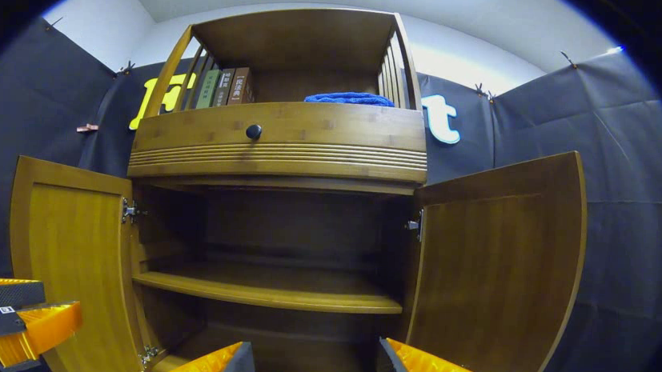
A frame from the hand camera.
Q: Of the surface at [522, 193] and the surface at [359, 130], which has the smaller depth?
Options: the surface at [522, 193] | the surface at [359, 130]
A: the surface at [522, 193]
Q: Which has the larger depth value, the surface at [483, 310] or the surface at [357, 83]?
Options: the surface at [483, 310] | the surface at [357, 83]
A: the surface at [357, 83]
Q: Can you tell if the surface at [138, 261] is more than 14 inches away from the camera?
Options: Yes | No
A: No
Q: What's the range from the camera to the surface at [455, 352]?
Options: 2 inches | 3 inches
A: 3 inches
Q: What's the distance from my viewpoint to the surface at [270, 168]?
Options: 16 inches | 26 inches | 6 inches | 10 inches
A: 6 inches
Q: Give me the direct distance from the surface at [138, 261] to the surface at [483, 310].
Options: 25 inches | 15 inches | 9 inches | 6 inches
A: 9 inches
